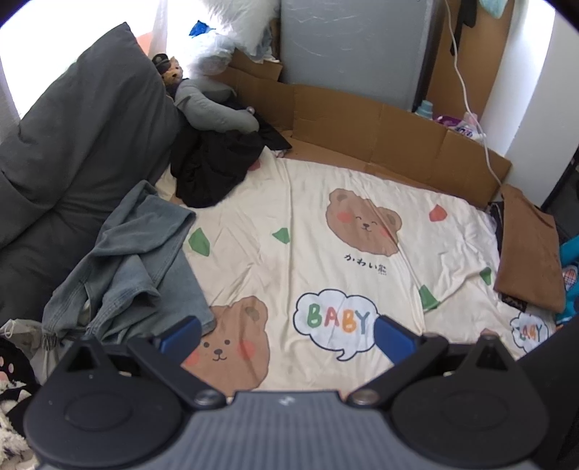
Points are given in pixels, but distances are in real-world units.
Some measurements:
Measured point to point, point (298, 103) and point (188, 167) are 43.1 cm apart.
The z-distance from the camera to point (188, 167) is 66.4 cm.
Point (191, 60) has a depth from the camera of 66.4 cm.
Between point (237, 344) and point (350, 94), the more distant from the lens is point (350, 94).
